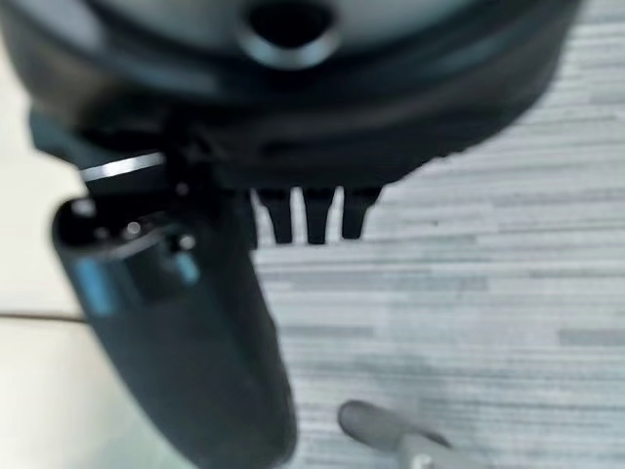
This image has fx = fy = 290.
| closer to camera (the spot at pixel (198, 443) vs the spot at pixel (380, 281)) | spot at pixel (198, 443) |
| point-to-point distance the spot at pixel (294, 430)–the spot at pixel (531, 241) (millimeters) | 694 |
| depth at the spot at pixel (531, 241) (millimeters) | 618 |
| Euclidean the spot at pixel (213, 150)–the spot at pixel (198, 443) (millimeters) | 89 |
